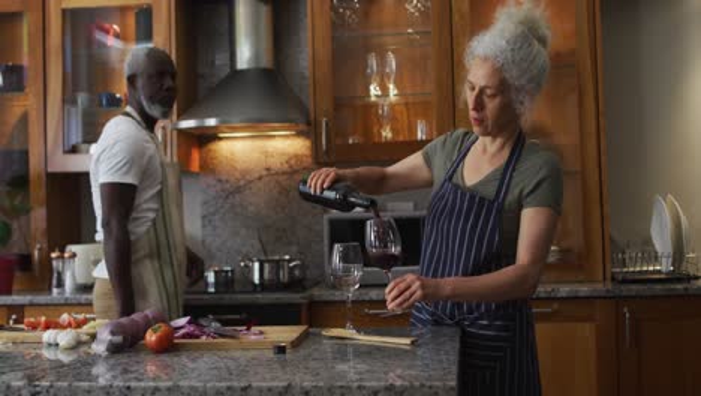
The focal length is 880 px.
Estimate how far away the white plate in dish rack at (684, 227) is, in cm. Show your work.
Endpoints: (672, 194), (691, 255)
Real size ≈ 24.9 cm
Apparent size = √((691 - 672)² + (255 - 194)²) = 64 px
Distance = focal length · real size / apparent size = 880 · 24.9 / 64 = 342.4 cm
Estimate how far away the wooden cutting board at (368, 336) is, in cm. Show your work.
Endpoints: (321, 331), (413, 342)
Real size ≈ 18.8 cm
Apparent size = √((413 - 321)² + (342 - 331)²) = 93 px
Distance = focal length · real size / apparent size = 880 · 18.8 / 93 = 177.9 cm
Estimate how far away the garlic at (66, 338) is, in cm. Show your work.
Endpoints: (56, 338), (79, 338)
Real size ≈ 4.7 cm
Apparent size = 79 - 56 = 23 px
Distance = focal length · real size / apparent size = 880 · 4.7 / 23 = 179.8 cm
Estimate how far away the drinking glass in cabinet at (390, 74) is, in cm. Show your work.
Endpoints: (388, 50), (392, 97)
Real size ≈ 19.5 cm
Apparent size = √((392 - 388)² + (97 - 50)²) = 47 px
Distance = focal length · real size / apparent size = 880 · 19.5 / 47 = 365.1 cm
